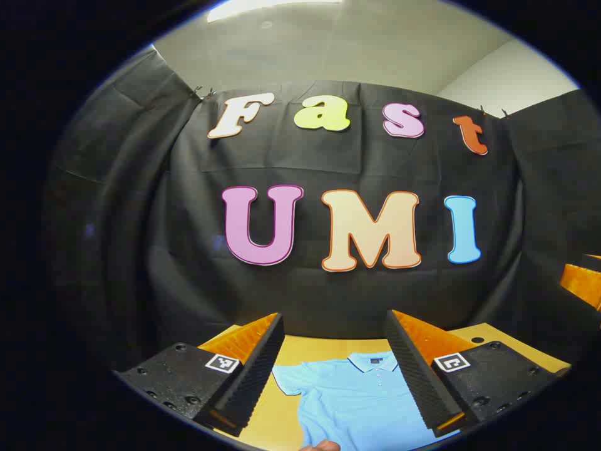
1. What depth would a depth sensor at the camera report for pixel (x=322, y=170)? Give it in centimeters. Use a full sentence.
The depth at pixel (x=322, y=170) is 69.6 cm.
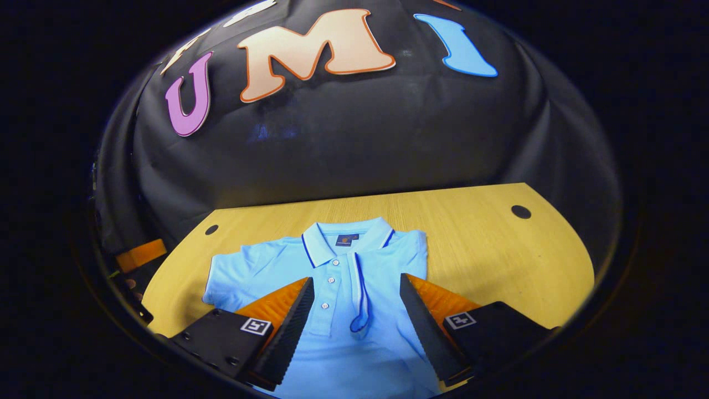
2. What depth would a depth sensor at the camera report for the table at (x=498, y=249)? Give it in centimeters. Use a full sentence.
The depth at the table at (x=498, y=249) is 21.9 cm.
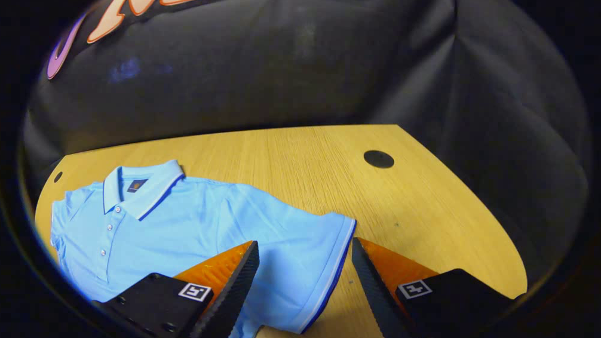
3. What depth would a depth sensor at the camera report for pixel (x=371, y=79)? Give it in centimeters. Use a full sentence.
The depth at pixel (x=371, y=79) is 37.4 cm.
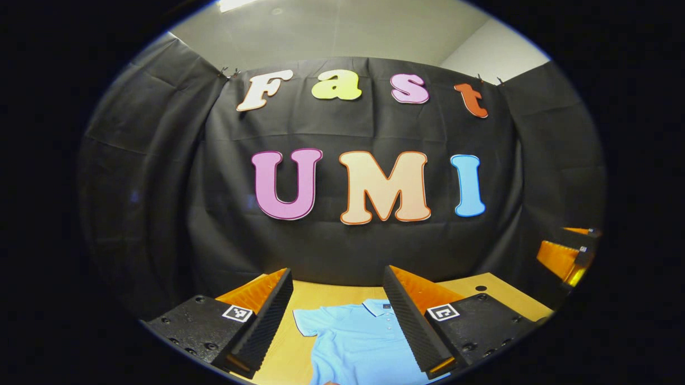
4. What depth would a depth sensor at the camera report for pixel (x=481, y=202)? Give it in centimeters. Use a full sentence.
The depth at pixel (x=481, y=202) is 58.2 cm.
